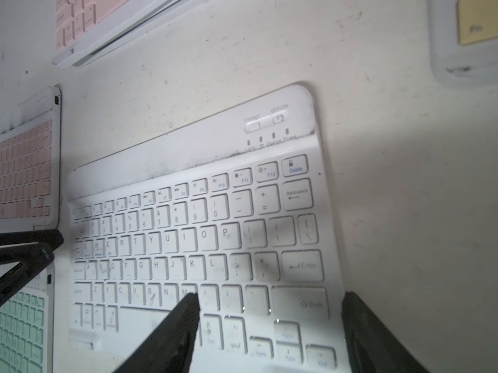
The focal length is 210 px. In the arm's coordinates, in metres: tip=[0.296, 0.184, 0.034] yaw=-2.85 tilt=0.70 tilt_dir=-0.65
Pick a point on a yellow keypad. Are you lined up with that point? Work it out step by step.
Yellow keypad: at (482, 17)
Spot straight below the gripper: (290, 286)
Error right in the picture ≈ 0.085 m
Error up in the picture ≈ 0.113 m
Picture right, in the arm's axes = (cos(yaw), sin(yaw)) = (cos(-2.85), sin(-2.85)) = (-0.958, -0.287)
Picture up, in the arm's axes = (-sin(yaw), cos(yaw)) = (0.287, -0.958)
Move = error right × picture right + error up × picture up = 0.085 × (-0.958, -0.287) + 0.113 × (0.287, -0.958) = (-0.049, -0.133) m
Target = tip + move = (0.296, 0.184) + (-0.049, -0.133) = (0.247, 0.051) m
Distance to move = √((-0.049)² + (-0.133)²) = 0.142 m
Lined up (within 0.02 m)? 0.142 ≥ 0.02, so no
